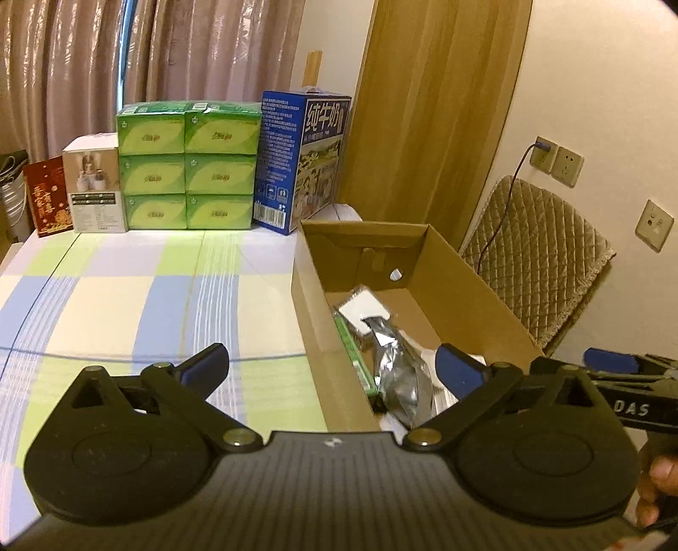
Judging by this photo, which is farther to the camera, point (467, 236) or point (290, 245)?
point (467, 236)

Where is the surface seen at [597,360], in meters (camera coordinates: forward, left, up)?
(0.173, -0.205, -0.070)

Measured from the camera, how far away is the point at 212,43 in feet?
3.43

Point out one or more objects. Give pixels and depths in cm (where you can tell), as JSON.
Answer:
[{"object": "open cardboard box", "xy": [466, 271], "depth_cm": 39.6}, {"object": "green carton", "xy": [351, 352]}, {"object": "white box", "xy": [95, 182], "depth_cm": 45.0}, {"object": "red box", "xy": [46, 201]}, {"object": "blue milk carton", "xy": [301, 161], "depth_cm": 55.1}, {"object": "checked cloth", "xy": [126, 292], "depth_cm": 41.2}]

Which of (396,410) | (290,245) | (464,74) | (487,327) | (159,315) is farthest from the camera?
(464,74)

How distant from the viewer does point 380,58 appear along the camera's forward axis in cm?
59.6

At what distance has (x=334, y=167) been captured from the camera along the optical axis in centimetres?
72.4

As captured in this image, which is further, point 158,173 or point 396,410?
point 158,173

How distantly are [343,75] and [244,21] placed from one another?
749mm

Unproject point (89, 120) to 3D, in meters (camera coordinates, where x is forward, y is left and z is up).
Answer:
(1.003, 1.109, 0.682)

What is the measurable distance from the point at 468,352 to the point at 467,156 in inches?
25.94

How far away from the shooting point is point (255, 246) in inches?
22.59

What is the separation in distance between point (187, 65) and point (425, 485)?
59.45 inches

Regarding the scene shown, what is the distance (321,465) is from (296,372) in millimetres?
334

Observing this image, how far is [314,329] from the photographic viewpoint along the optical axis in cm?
33.9

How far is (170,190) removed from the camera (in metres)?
0.52

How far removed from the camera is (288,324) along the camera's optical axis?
434 millimetres

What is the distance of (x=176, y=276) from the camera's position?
1.527ft
